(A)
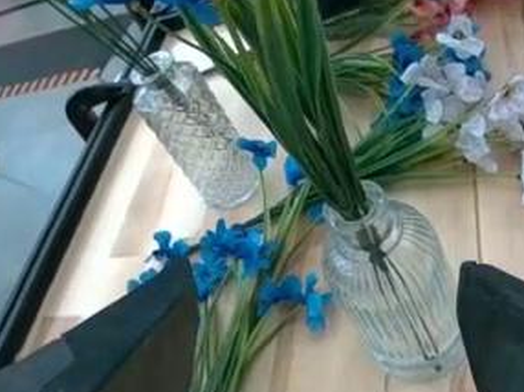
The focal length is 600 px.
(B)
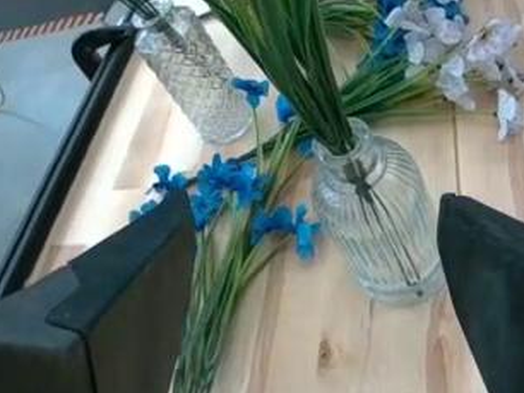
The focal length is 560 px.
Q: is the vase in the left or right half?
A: right
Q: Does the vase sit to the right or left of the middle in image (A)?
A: right
